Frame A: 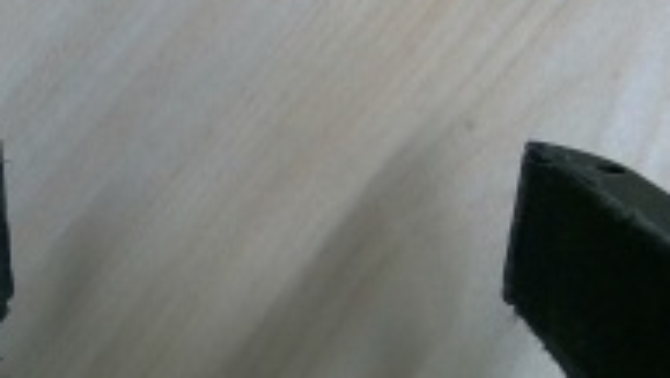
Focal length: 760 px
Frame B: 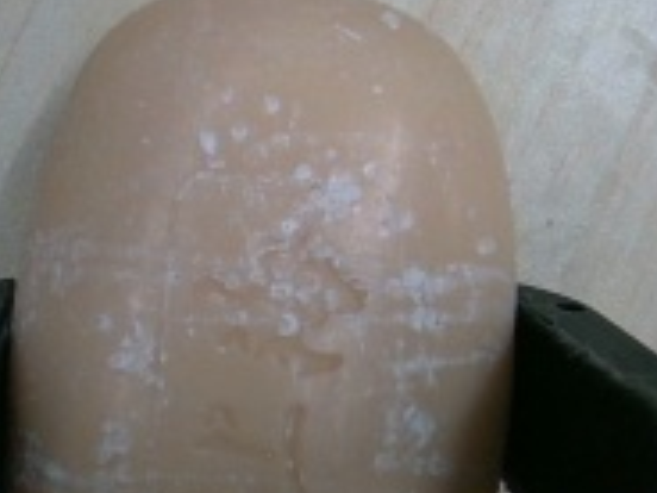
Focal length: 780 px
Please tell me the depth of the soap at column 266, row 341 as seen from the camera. Depth: 71 mm.
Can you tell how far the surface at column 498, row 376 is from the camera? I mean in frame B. 84 mm, roughly.
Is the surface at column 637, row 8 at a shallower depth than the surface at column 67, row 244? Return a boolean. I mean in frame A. false
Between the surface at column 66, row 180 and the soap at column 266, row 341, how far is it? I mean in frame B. Approximately 26 mm.
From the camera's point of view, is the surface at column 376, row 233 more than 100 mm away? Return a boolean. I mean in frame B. false
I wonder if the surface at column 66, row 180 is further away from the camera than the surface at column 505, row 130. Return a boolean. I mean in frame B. false
